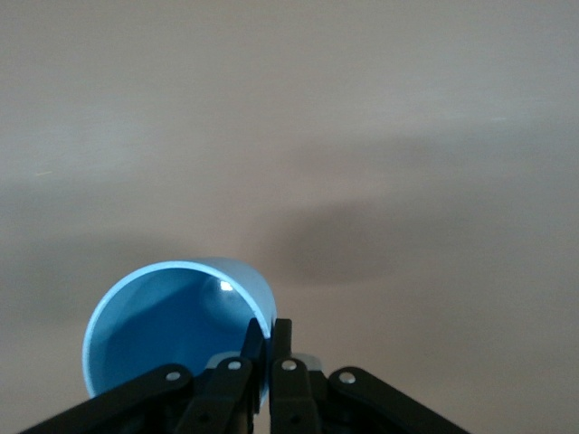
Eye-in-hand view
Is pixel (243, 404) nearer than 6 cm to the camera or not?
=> no
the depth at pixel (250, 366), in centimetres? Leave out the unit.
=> 12.1
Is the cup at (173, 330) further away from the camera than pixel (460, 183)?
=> no
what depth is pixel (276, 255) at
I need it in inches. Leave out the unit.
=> 13.8
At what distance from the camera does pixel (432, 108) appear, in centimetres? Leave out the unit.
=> 33.9
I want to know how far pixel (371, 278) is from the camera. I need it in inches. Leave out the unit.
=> 14.4
